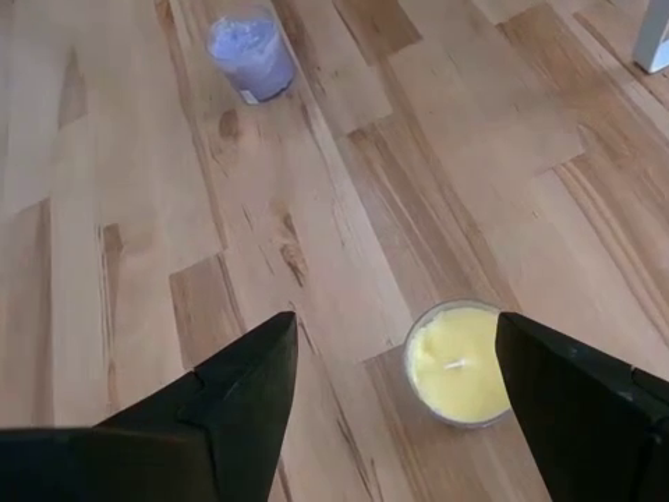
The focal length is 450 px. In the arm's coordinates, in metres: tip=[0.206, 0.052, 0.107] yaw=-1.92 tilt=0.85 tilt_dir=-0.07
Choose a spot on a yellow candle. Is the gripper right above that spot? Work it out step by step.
Yellow candle: at (455, 375)
Where the gripper would land: (455, 387)
Error right in the image ≈ -0.001 m
Error up in the image ≈ 0.005 m
Image right, in the arm's axes = (cos(yaw), sin(yaw)) = (cos(-1.92), sin(-1.92)) = (-0.342, -0.940)
Image up, in the arm's axes = (-sin(yaw), cos(yaw)) = (0.940, -0.342)
Move = error right × image right + error up × image up = -0.001 × (-0.342, -0.940) + 0.005 × (0.940, -0.342) = (0.005, -0.001) m
Goal = tip + move = (0.206, 0.052) + (0.005, -0.001) = (0.211, 0.051) m
Length of the move = √(0.005² + (-0.001)²) = 0.005 m
Lined up (within 0.02 m)? 0.005 < 0.02, so yes
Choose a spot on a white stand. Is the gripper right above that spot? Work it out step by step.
White stand: at (658, 50)
Where the gripper would land: (455, 387)
Error right in the image ≈ 0.124 m
Error up in the image ≈ 0.177 m
Image right, in the arm's axes = (cos(yaw), sin(yaw)) = (cos(-1.92), sin(-1.92)) = (-0.342, -0.940)
Image up, in the arm's axes = (-sin(yaw), cos(yaw)) = (0.940, -0.342)
Move = error right × image right + error up × image up = 0.124 × (-0.342, -0.940) + 0.177 × (0.940, -0.342) = (0.124, -0.177) m
Goal = tip + move = (0.206, 0.052) + (0.124, -0.177) = (0.330, -0.125) m
Length of the move = √(0.124² + (-0.177)²) = 0.216 m
Lined up (within 0.02 m)? 0.216 ≥ 0.02, so no
